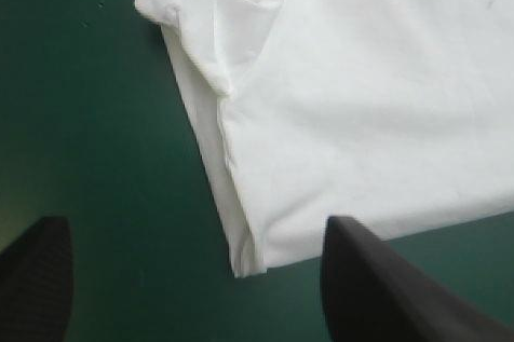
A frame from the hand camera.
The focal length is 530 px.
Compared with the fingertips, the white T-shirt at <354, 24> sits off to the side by 86 mm right.
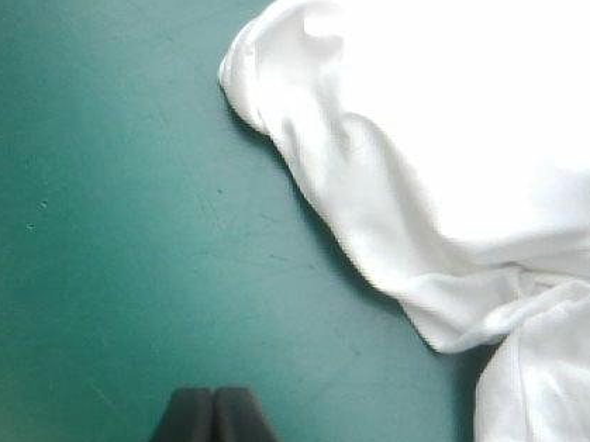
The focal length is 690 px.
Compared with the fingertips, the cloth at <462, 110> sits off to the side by 115 mm right.
